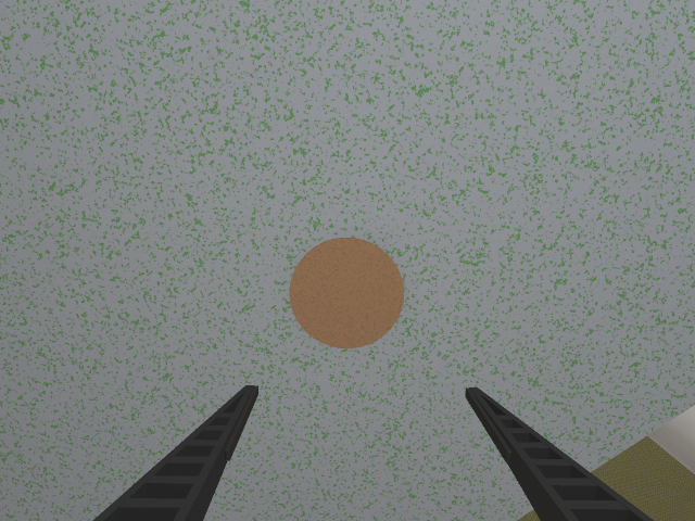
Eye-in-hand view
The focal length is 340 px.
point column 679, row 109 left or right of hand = right
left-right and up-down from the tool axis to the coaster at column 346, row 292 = 0.5 cm left, 0.1 cm up
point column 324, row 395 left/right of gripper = left
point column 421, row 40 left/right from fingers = 5.4 cm right
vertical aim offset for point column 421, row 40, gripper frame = 20.4 cm up
